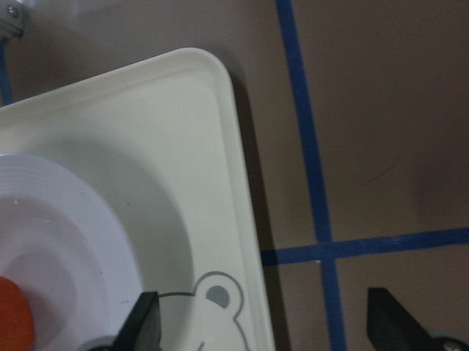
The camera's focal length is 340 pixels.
<question>Does reaching the orange mean moving the hand left or right?
Options: left | right</question>
<answer>left</answer>
<question>how far are the fingertips from the white round plate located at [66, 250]?
Options: 26.1 centimeters | 17.5 centimeters | 38.9 centimeters</question>
<answer>17.5 centimeters</answer>
<question>Looking through the gripper camera, what's the vertical distance between the gripper's aim line and the orange?
Options: 6.5 centimeters down | 6.5 centimeters up</question>
<answer>6.5 centimeters down</answer>
<question>How much further along its pointing direction must the tool tip go to reach the level of the orange?
Options: 9.1 centimeters | 36.7 centimeters | 14.4 centimeters | 23.0 centimeters</question>
<answer>9.1 centimeters</answer>
